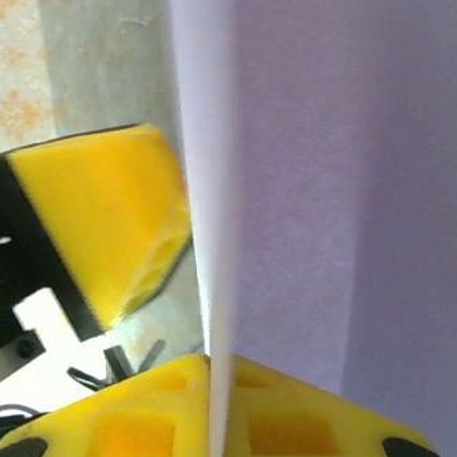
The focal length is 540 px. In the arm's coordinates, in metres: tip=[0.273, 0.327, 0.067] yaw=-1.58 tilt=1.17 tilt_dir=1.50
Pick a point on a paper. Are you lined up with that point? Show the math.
Paper: pixel (428, 128)
Going straight down, the gripper lands at: (434, 311)
Error right in the picture ≈ -0.008 m
Error up in the picture ≈ 0.038 m
Picture right, in the arm's axes = (cos(yaw), sin(yaw)) = (cos(-1.58), sin(-1.58)) = (-0.009, -1.000)
Picture up, in the arm's axes = (-sin(yaw), cos(yaw)) = (1.000, -0.009)
Move = error right × picture right + error up × picture up = -0.008 × (-0.009, -1.000) + 0.038 × (1.000, -0.009) = (0.038, 0.008) m
New position = tip + move = (0.273, 0.327) + (0.038, 0.008) = (0.311, 0.335) m
Distance to move = √(0.038² + 0.008²) = 0.039 m
Lined up (within 0.02 m)? 0.039 ≥ 0.02, so no
